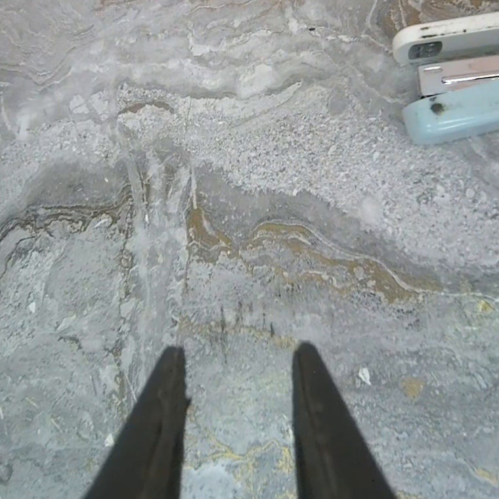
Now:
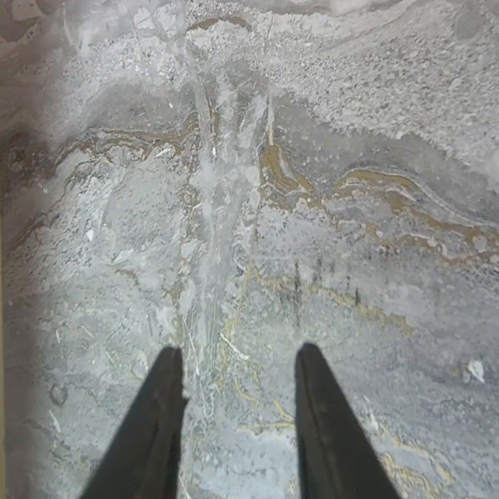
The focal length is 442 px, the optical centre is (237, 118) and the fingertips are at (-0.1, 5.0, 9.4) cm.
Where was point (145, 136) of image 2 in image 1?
[84, 209]
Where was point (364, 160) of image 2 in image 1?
[270, 215]
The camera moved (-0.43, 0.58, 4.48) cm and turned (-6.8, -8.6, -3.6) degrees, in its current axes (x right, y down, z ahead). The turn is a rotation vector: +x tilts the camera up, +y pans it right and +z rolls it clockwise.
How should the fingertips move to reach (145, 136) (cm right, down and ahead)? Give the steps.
In image 1: (84, 209)
Lens distortion: small, but non-square pixels can throw off triangulation
Estimated depth ≈ 24.7 cm
Right of the camera = (x - centre x) × depth / focal length = (145 - 237) × 24.7 / 442 = -5.1 cm
Down from the camera = (y - centre y) × depth / focal length = (136 - 118) × 24.7 / 442 = 1.0 cm
Offset = (right, down, depth) - fingertips = (-5.1, 1.0, 24.7) - (-0.1, 5.0, 9.4) = (-5.0, -4.0, 15.3) cm
Would the fingertips close on that exact spot? no
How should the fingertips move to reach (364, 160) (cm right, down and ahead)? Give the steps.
In image 1: (270, 215)
Lens distortion: small
With the camera's turn undone = (270, 215) rotated by (6.8, 8.6, 3.6) degrees = (332, 167)
Parallax in x = 332 - 364 = -32 px
Pixels from centre = 332 - 237 = 95 px
Depth = (focal length × move right - pixels from centre × move ahead) / parallax = (442 × (-0.43) - 95 × 4.48) / (-32) = (-190.06 - 425.6) / (-32) = -615.66 / (-32) = 19.2 cm
Right of the camera = (x - centre x) × depth / focal length = (364 - 237) × 19.2 / 442 = 5.5 cm
Down from the camera = (y - centre y) × depth / focal length = (160 - 118) × 19.2 / 442 = 1.8 cm
Offset = (right, down, depth) - fingertips = (5.5, 1.8, 19.2) - (-0.1, 5.0, 9.4) = (5.6, -3.2, 9.8) cm
Would the fingertips close on that exact spot? no
